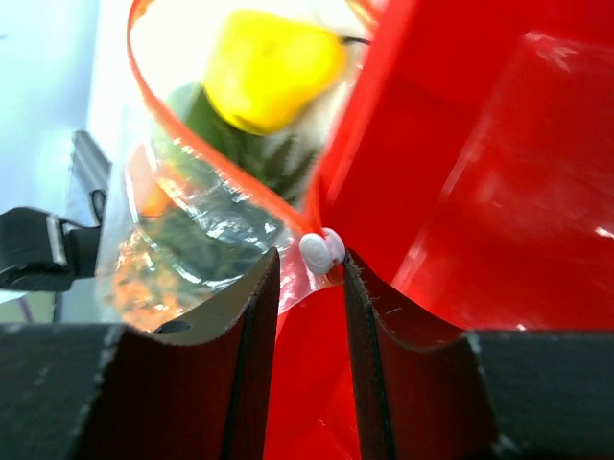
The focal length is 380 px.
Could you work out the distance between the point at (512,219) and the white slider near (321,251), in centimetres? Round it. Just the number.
10

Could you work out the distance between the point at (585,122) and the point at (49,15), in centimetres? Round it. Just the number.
68

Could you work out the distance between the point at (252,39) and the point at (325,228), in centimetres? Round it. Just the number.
14

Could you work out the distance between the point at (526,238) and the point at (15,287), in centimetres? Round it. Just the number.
47

